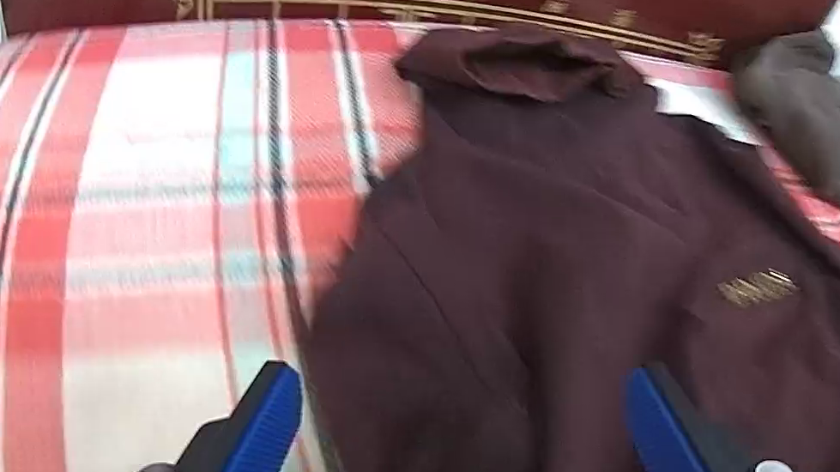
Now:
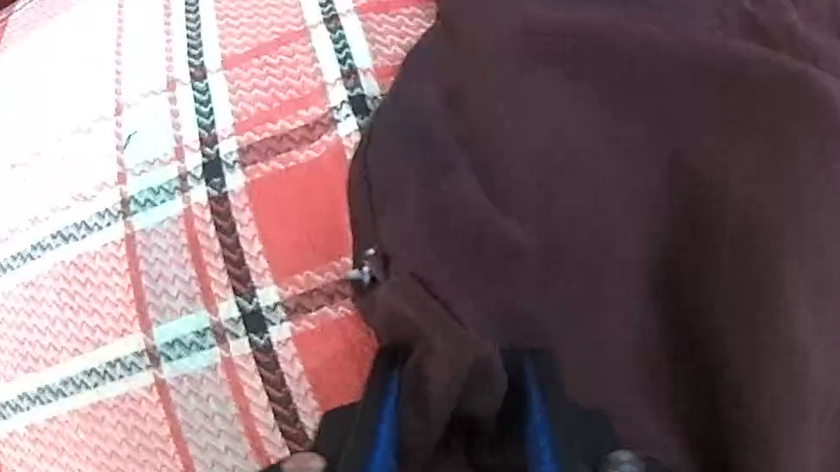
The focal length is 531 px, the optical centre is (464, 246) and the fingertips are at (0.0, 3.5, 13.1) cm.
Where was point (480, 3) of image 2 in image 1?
[446, 141]
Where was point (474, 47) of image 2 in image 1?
[438, 164]
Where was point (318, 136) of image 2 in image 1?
[344, 189]
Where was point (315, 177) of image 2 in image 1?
[338, 209]
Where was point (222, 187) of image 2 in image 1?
[281, 197]
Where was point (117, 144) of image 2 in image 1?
[214, 152]
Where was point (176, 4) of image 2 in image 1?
[263, 83]
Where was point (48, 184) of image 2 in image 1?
[158, 158]
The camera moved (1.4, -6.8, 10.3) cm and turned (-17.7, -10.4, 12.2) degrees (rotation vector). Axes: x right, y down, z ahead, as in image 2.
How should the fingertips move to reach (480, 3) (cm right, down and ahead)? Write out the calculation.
Match in image 1: (446, 141)
Lens distortion: too large to triangulate
Depth by eye: about 14.7 cm
Right of the camera: about 0.5 cm
Down from the camera: about -7.3 cm
From the fingertips = (right, down, depth) - fingertips = (0.5, -7.3, 14.7) - (0.0, 3.5, 13.1) = (0.5, -10.8, 1.6) cm
Between the fingers? no
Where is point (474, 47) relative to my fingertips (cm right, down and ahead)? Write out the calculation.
Match in image 1: (438, 164)
Lens distortion: too large to triangulate
Depth by eye: about 14.0 cm
Right of the camera: about 0.3 cm
Down from the camera: about -5.5 cm
From the fingertips = (right, down, depth) - fingertips = (0.3, -5.5, 14.0) - (0.0, 3.5, 13.1) = (0.3, -9.0, 0.9) cm
Between the fingers? no
